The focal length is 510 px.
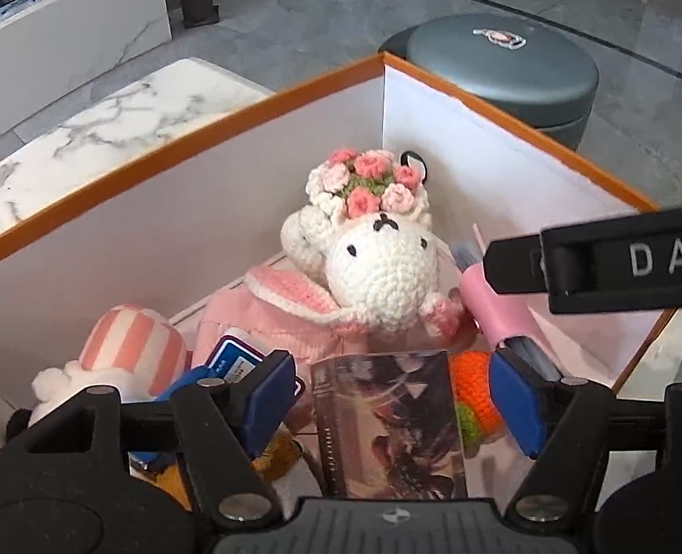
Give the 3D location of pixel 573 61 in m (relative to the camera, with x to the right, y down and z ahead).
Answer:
(0.283, -0.264, 0.533)

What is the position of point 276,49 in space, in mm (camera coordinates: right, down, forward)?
(-210, -687, 1427)

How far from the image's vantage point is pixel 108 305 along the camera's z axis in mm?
250

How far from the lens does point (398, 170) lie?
26.9 cm

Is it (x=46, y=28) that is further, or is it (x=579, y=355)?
(x=46, y=28)

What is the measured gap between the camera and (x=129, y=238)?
237 millimetres

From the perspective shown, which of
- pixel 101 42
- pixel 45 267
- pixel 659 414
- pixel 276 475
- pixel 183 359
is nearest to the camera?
pixel 659 414

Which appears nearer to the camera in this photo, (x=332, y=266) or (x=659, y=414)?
(x=659, y=414)

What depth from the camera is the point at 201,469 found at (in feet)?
0.243

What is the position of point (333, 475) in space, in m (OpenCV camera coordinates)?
(-0.004, 0.076, 0.184)

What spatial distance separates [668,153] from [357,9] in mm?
1167

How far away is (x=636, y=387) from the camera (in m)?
0.257

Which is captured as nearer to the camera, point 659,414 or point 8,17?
point 659,414

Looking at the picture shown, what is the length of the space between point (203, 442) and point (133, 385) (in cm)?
14.0

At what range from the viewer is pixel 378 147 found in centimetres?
32.7

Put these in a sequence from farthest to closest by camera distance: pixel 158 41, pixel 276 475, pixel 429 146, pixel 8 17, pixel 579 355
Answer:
pixel 158 41, pixel 8 17, pixel 429 146, pixel 579 355, pixel 276 475

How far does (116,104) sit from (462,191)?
38.9 cm

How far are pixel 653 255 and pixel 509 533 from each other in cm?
5.8

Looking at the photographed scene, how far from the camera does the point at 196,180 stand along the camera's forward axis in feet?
0.807

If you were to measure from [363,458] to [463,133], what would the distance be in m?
0.179

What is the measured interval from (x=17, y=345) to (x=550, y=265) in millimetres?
248

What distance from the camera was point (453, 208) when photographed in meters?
0.309

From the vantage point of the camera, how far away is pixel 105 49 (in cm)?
134.6
